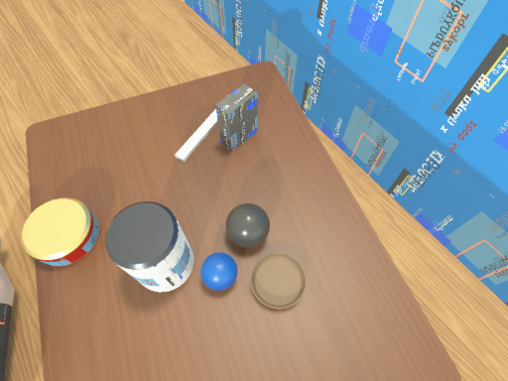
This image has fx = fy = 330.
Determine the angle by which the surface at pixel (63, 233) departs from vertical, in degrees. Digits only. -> 90
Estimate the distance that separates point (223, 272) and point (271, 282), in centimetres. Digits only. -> 7
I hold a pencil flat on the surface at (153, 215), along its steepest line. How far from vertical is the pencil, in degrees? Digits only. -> 90
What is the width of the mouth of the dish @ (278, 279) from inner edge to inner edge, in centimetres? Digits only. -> 7
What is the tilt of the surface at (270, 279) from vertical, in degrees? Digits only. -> 90
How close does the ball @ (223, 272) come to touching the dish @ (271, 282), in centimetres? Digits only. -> 2
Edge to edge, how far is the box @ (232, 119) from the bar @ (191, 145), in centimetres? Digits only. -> 3
